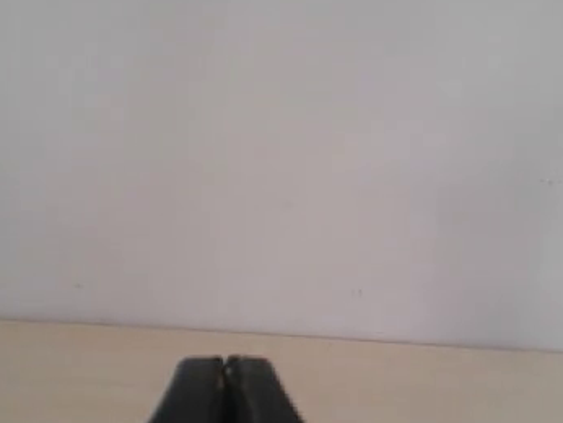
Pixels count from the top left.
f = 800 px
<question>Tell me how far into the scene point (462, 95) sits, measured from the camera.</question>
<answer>approximately 26.8 inches</answer>
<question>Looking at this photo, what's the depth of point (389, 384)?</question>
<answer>approximately 26.2 inches</answer>
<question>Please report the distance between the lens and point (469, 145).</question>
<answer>approximately 27.5 inches</answer>
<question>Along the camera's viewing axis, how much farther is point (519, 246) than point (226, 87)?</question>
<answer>approximately 4.1 inches</answer>
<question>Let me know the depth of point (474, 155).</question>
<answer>approximately 27.6 inches</answer>
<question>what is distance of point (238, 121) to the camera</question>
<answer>approximately 25.6 inches</answer>
